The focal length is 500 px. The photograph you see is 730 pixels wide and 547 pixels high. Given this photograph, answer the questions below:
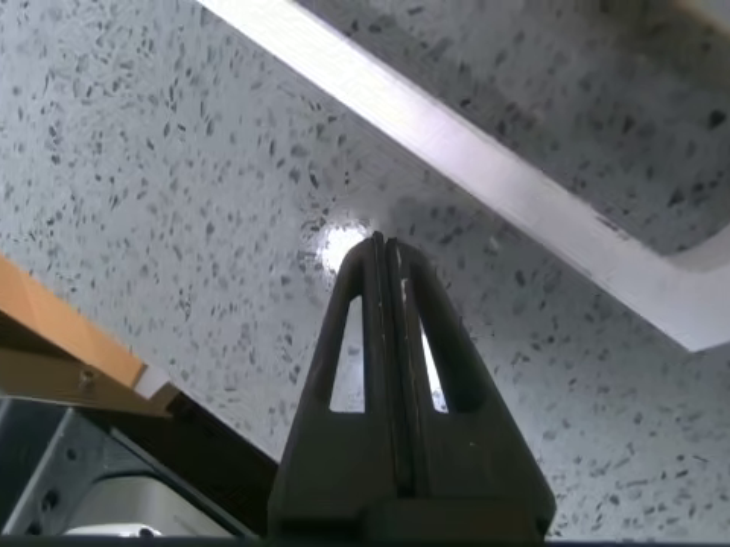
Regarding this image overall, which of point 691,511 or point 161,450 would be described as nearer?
point 691,511

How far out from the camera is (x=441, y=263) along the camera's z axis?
0.466ft

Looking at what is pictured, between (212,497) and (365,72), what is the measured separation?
0.736ft

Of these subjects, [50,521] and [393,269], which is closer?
[393,269]

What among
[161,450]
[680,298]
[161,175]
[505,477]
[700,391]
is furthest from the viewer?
[161,450]

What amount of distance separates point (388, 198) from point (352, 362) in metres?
0.053

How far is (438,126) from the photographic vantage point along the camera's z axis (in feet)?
0.338

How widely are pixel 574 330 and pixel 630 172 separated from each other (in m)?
0.044

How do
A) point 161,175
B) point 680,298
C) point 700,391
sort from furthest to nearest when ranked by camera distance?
point 161,175
point 700,391
point 680,298

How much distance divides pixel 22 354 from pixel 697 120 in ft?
1.007

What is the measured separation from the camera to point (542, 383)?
14.4 centimetres

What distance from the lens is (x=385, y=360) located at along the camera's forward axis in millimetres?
85

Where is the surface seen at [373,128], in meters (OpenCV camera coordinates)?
(0.002, -0.040, 0.137)

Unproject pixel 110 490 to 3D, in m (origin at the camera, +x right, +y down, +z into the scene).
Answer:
(-0.131, 0.111, 0.245)

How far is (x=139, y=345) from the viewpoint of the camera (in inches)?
6.78

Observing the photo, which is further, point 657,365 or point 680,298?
point 657,365

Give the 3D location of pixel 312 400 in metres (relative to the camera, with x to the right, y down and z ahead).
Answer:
(-0.009, 0.021, 0.081)

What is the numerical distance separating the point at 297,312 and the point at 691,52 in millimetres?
123

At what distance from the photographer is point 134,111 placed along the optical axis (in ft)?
0.498

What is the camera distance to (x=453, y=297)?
0.471 ft

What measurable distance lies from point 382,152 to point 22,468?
25.6cm

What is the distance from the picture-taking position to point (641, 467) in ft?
0.469

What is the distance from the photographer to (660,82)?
12.1cm
